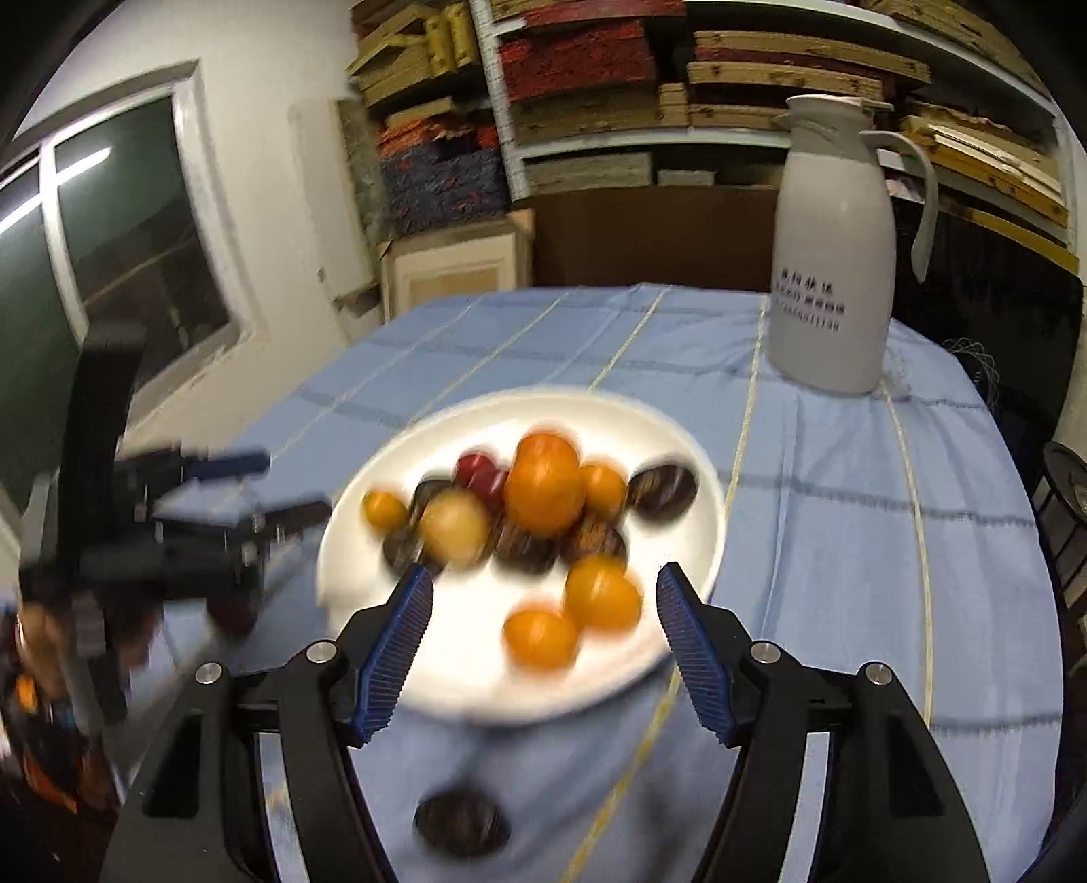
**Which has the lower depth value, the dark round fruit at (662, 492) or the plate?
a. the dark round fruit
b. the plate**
b

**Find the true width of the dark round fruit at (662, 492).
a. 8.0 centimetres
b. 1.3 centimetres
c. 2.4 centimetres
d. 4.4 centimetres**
d

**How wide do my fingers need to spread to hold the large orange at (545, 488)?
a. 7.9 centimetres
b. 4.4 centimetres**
b

